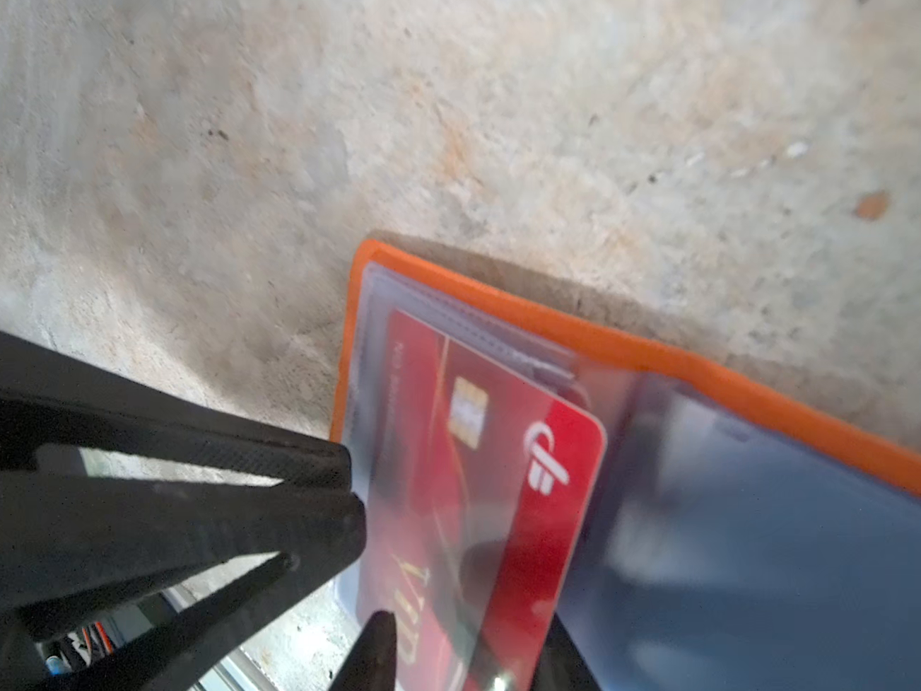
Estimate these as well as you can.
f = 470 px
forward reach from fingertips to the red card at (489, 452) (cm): 1
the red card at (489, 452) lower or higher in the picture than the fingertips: higher
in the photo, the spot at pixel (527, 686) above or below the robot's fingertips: below
